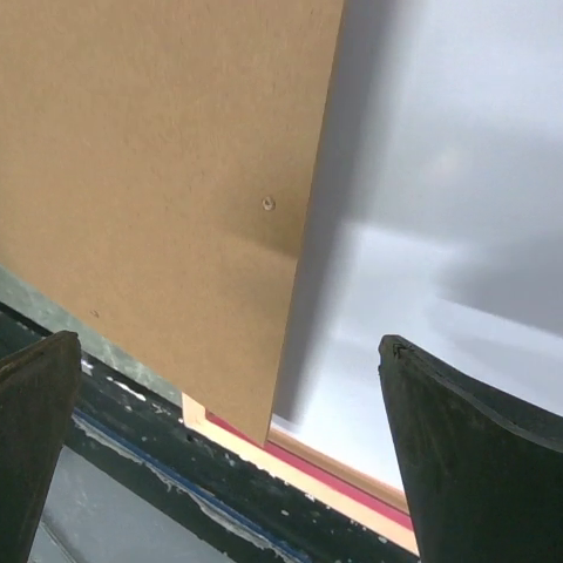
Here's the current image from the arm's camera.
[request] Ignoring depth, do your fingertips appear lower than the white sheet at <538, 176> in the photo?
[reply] yes
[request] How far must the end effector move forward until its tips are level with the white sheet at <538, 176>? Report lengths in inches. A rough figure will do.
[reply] 1 inch
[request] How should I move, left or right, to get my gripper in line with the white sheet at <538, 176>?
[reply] right
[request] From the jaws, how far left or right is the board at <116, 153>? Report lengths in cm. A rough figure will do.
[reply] 5 centimeters to the left
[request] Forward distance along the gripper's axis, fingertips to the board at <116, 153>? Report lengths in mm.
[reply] 91 millimeters
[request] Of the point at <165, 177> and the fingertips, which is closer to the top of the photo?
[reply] the point at <165, 177>
